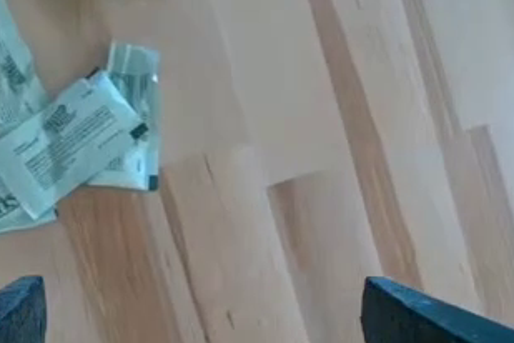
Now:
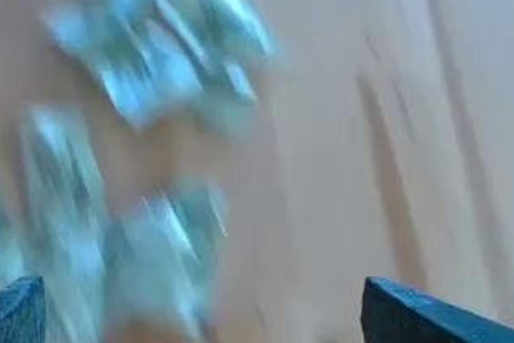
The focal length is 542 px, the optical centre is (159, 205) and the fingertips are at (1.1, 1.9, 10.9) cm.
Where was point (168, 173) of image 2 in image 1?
[101, 43]
